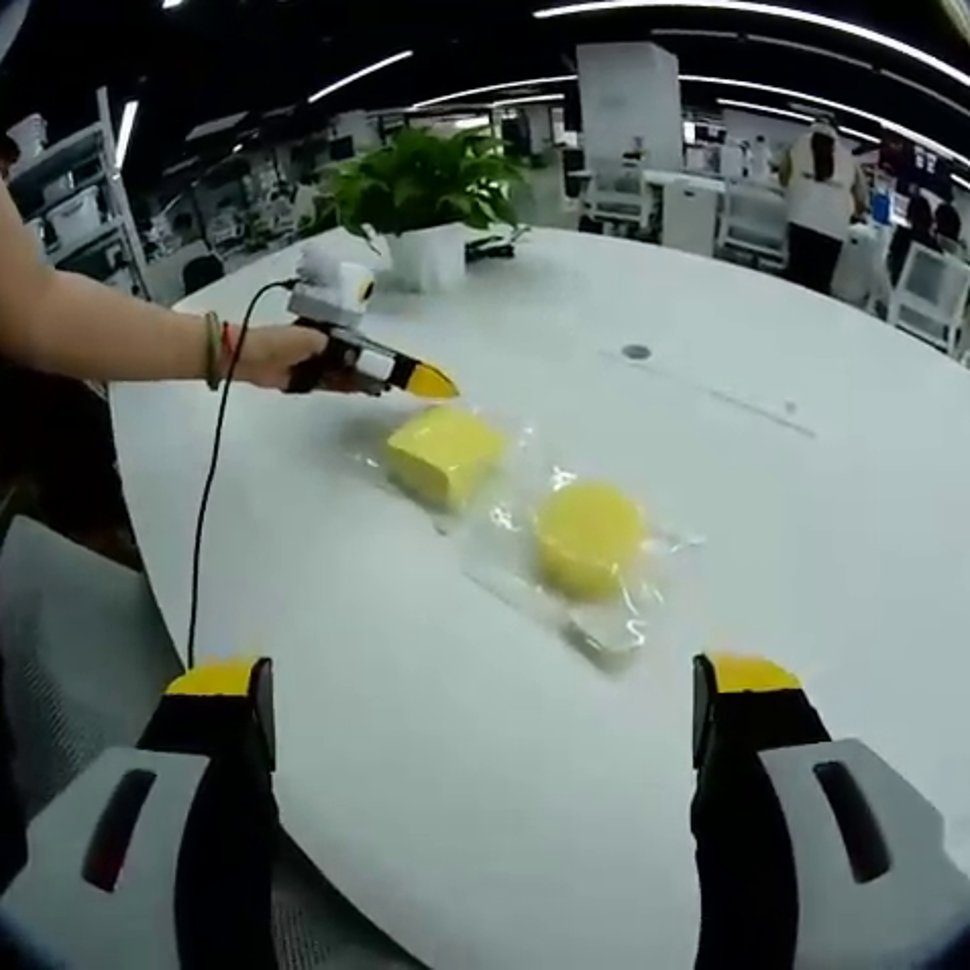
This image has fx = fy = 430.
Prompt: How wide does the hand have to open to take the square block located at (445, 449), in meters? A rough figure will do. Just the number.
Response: 0.10

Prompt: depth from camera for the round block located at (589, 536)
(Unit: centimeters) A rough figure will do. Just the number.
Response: 28

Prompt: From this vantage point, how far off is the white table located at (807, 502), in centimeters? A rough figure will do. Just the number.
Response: 32

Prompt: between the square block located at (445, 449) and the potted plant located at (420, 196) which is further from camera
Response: potted plant

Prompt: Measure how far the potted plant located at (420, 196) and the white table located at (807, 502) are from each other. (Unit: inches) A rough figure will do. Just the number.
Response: 28

